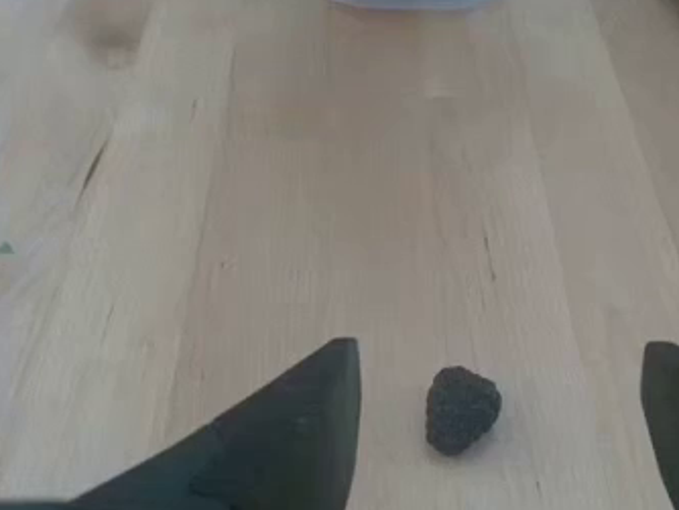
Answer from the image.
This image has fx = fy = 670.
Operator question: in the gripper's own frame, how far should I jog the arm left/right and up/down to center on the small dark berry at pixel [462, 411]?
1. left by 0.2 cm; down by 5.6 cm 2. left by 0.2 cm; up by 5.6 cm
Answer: 1.
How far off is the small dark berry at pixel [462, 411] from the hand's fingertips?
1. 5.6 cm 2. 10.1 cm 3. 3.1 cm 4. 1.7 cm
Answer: 2.
